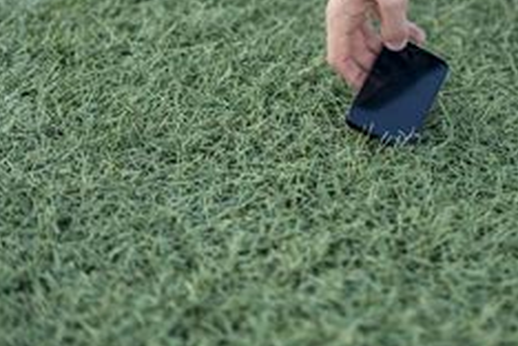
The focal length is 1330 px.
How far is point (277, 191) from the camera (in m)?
1.339
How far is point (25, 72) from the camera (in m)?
1.478
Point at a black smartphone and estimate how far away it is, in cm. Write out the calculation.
Pixel: (397, 94)
Edge pixels: (368, 134), (428, 52)
Apparent span = sqrt((428 - 368)^2 + (134 - 52)^2) = 102 px
Real span ≈ 10.6 cm
Distance from the camera = focal length * real span / apparent span = 1330 * 10.6 / 102 = 138.2 cm
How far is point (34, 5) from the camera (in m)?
1.599
